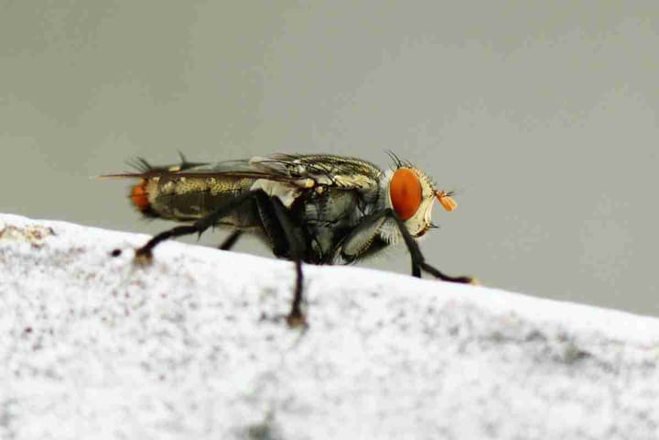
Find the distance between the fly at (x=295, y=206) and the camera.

4.8 cm.

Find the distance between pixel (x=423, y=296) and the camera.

3.6 cm.

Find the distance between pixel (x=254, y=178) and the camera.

4.7 cm.

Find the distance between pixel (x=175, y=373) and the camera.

3.6 cm.

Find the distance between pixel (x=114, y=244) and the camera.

3.8 cm.

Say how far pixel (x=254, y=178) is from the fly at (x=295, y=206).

0.2 cm.

